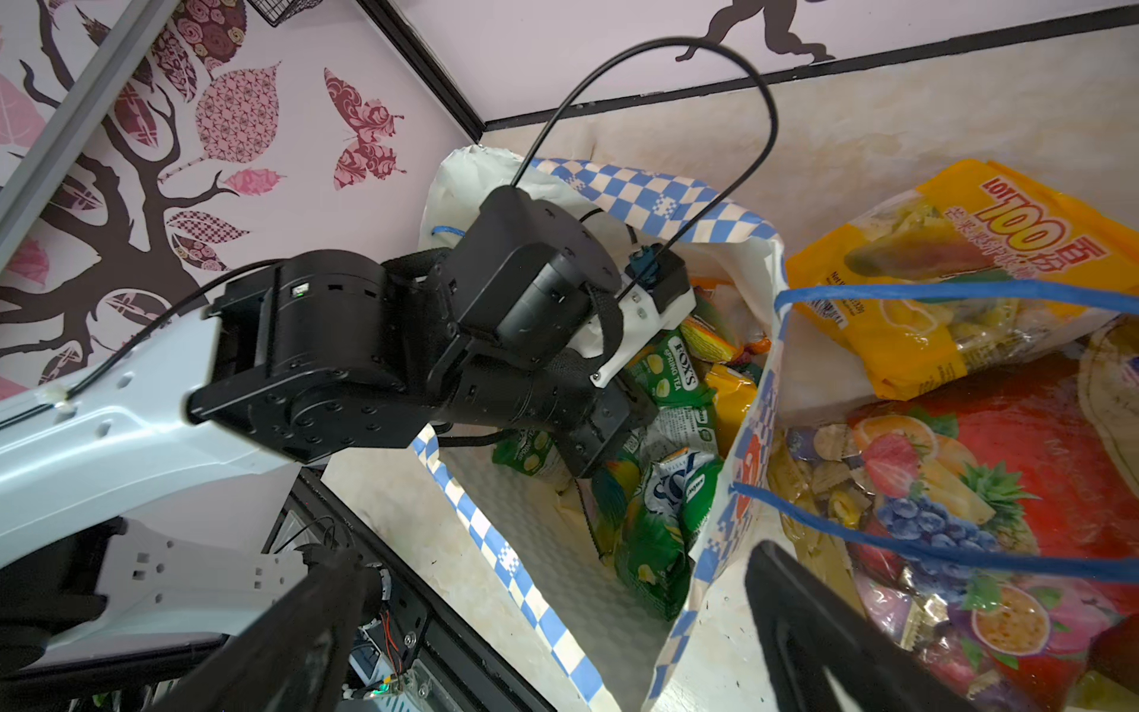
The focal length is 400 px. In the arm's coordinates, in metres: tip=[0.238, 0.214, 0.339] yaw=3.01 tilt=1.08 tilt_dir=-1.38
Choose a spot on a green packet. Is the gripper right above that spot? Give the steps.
Green packet: pixel (662, 372)
Going straight down, the gripper lands at: (747, 576)
Offset right in the image ~ -0.017 m
Offset up in the image ~ 0.136 m
Image right, in the arm's axes = (cos(yaw), sin(yaw)) = (cos(3.01), sin(3.01)) = (-0.991, 0.131)
Image up, in the arm's axes = (-sin(yaw), cos(yaw)) = (-0.131, -0.991)
Move = offset right * image right + offset up * image up = -0.017 * (-0.991, 0.131) + 0.136 * (-0.131, -0.991) = (-0.001, -0.137) m
Goal = tip + move = (0.238, 0.214) + (-0.001, -0.137) = (0.237, 0.077) m
Distance to move = sqrt((-0.001)**2 + (-0.137)**2) = 0.137 m
Lined up (within 0.02 m)? 0.137 >= 0.02, so no
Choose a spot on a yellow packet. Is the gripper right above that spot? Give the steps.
Yellow packet: pixel (982, 226)
Going straight down, the gripper lands at: (747, 576)
Offset right in the image ~ 0.217 m
Offset up in the image ~ 0.203 m
Image right, in the arm's axes = (cos(yaw), sin(yaw)) = (cos(3.01), sin(3.01)) = (-0.991, 0.131)
Image up, in the arm's axes = (-sin(yaw), cos(yaw)) = (-0.131, -0.991)
Move = offset right * image right + offset up * image up = 0.217 * (-0.991, 0.131) + 0.203 * (-0.131, -0.991) = (-0.242, -0.173) m
Goal = tip + move = (0.238, 0.214) + (-0.242, -0.173) = (-0.004, 0.041) m
Distance to move = sqrt((-0.242)**2 + (-0.173)**2) = 0.297 m
Lined up (within 0.02 m)? 0.297 >= 0.02, so no
